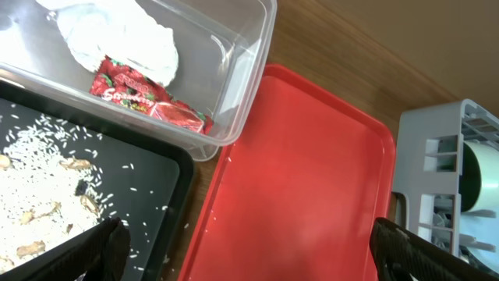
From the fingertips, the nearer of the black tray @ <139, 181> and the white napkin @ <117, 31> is the black tray.
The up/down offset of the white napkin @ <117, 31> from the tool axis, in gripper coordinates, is 6.0 cm up.
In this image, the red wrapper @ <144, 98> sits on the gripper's left.
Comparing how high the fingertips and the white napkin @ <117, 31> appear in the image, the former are lower.
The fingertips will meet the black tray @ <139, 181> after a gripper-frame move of 12.7 cm left, 9.6 cm down and 16.8 cm forward.
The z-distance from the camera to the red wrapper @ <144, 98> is 28.8 cm.
